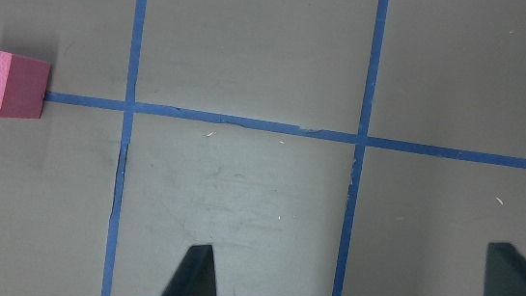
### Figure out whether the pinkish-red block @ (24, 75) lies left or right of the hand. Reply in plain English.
Horizontally, the pinkish-red block @ (24, 75) is offset from the gripper to the left.

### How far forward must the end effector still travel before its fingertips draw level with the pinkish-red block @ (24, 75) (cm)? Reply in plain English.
Counting only the direction the gripper points, the pinkish-red block @ (24, 75) is ahead of the jaw tips by 27.7 cm.

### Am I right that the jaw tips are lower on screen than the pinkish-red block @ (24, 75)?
Yes.

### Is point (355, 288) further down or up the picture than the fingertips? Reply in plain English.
In the picture, point (355, 288) appears further down.

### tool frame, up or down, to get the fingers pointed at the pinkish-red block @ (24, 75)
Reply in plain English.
For pointing at the pinkish-red block @ (24, 75), the required vertical shift in the end effector's frame is up.

